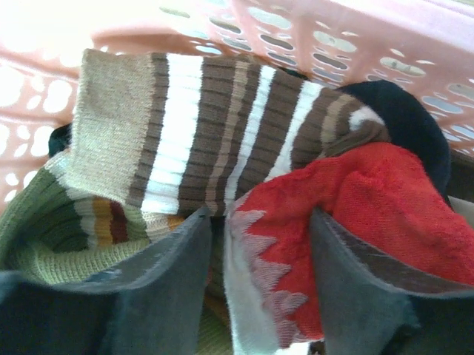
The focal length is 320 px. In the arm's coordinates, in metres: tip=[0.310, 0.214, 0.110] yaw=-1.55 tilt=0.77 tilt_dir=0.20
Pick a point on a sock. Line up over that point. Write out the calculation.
Sock: at (162, 103)
Where the gripper would land: (260, 213)
Gap right in the image: about -0.038 m
Gap up in the image: about 0.050 m
Image right, in the arm's axes = (cos(yaw), sin(yaw)) = (cos(-1.55), sin(-1.55)) = (0.021, -1.000)
Image up, in the arm's axes = (-sin(yaw), cos(yaw)) = (1.000, 0.021)
Move = gap right * image right + gap up * image up = -0.038 * (0.021, -1.000) + 0.050 * (1.000, 0.021) = (0.049, 0.039) m
Goal = tip + move = (0.310, 0.214) + (0.049, 0.039) = (0.359, 0.253) m
Distance to move = sqrt(0.049^2 + 0.039^2) = 0.063 m
Lined up before the move (within 0.02 m)? 0.063 >= 0.02, so no
